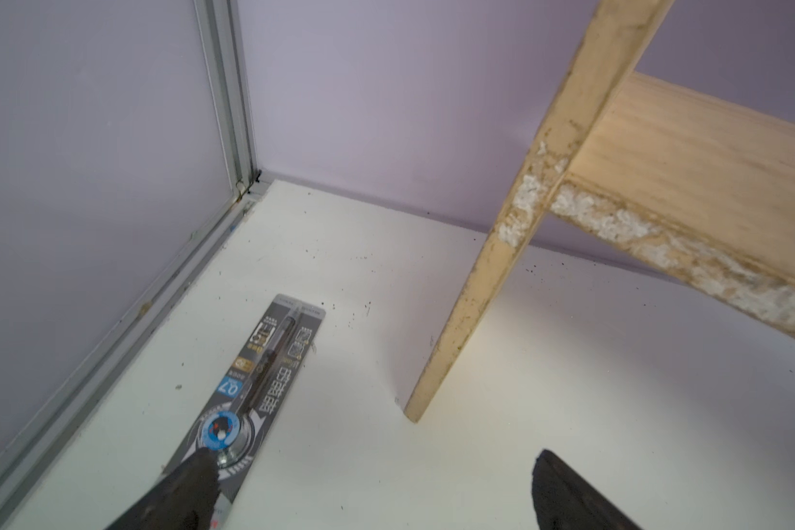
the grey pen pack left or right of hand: left
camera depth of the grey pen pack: 9.7 inches
